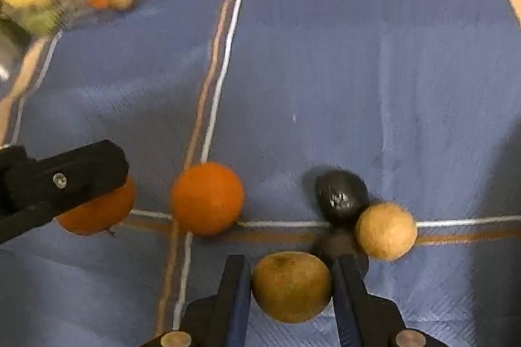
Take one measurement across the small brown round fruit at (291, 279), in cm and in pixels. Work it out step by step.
True size ~ 2.3 cm
Edge pixels: (291, 251), (291, 323)
Size in pixels = 323 - 251 = 72 px
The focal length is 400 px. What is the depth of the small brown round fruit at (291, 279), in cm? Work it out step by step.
Distance = focal length * true size / size in pixels = 400 * 2.3 / 72 = 12.8 cm
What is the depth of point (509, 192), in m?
0.17
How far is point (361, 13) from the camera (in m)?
0.24
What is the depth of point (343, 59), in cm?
23.0
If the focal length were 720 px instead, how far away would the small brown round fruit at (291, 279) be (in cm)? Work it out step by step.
Distance = focal length * true size / size in pixels = 720 * 2.3 / 72 = 23.0 cm
